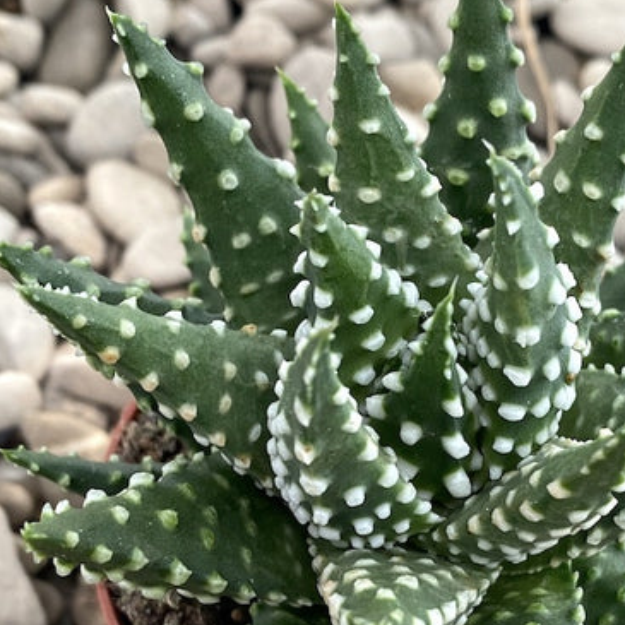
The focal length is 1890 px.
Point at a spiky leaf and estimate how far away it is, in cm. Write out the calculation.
Position in the image: (519, 329)
Endpoints: (509, 161), (519, 459)
Apparent size = √((519 − 509)² + (459 − 161)²) = 298 px
Physical size ≈ 2.4 cm
Depth = focal length × physical size / apparent size = 1890 × 2.4 / 298 = 15.2 cm
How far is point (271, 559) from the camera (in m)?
0.162
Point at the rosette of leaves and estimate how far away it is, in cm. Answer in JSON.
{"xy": [418, 411], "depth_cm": 15.6}
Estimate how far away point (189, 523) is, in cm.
15.6
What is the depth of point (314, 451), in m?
0.146
